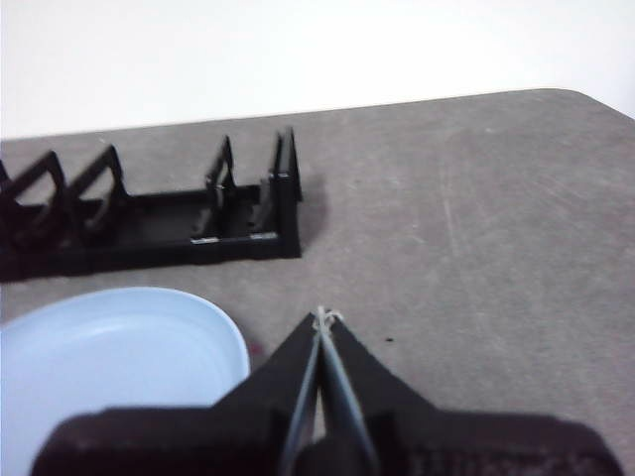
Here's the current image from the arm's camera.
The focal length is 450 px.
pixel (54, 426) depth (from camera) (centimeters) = 26
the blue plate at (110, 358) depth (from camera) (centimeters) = 30
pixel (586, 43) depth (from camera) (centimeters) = 68
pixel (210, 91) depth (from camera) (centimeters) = 70
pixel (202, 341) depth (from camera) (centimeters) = 30
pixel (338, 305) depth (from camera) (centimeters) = 32
